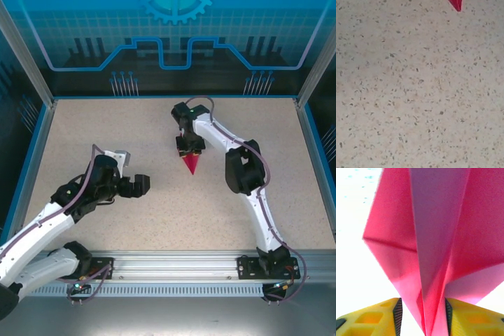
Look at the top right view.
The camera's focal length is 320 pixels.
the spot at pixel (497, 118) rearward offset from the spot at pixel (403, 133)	5.4 centimetres
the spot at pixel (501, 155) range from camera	33.9 centimetres
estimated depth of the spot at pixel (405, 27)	31.9 centimetres
